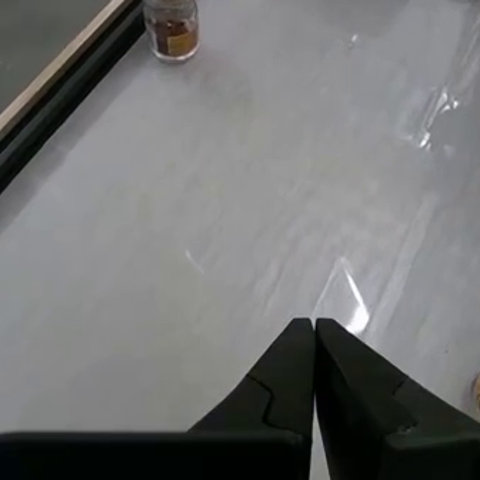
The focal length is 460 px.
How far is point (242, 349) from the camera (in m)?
0.301
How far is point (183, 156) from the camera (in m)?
0.350
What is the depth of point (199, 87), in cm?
37.5
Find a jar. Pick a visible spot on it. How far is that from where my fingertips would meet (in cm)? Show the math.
Where the fingertips would meet: at (317, 341), depth ≈ 11.0 cm
Jar: at (167, 42), depth ≈ 36.6 cm
Forward = object depth − fingertip depth = 36.6 − 11.0 = 25.6 cm
Right of the fingertips ≈ -9.5 cm
Down from the fingertips ≈ -19.3 cm
Distance = √(forward² + right² + down²) = √(25.6² + (-9.5)² + (-19.3)²) = 33.4 cm
